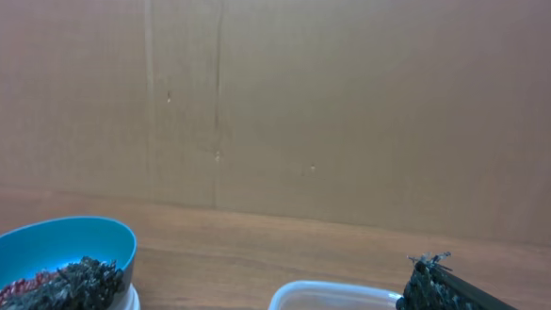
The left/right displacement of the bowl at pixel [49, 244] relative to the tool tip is twenty-seven centimetres left.
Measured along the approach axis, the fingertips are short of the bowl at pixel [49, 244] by twenty-three centimetres.
